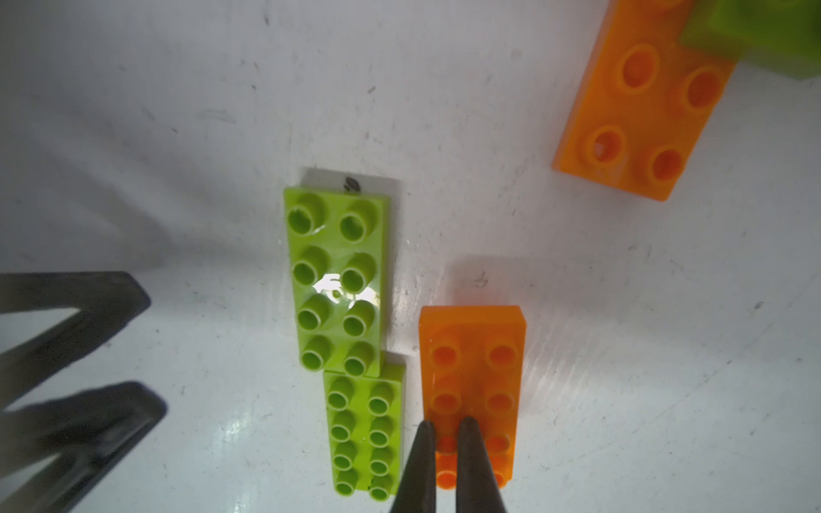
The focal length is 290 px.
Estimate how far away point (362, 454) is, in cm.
12.1
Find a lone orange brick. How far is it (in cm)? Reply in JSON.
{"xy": [473, 368], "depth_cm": 8.6}
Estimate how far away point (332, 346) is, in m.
0.104
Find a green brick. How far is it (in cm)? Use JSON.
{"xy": [365, 426], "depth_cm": 11.6}
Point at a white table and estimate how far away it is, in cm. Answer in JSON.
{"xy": [622, 311], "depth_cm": 10.2}
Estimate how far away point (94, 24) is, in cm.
8.1
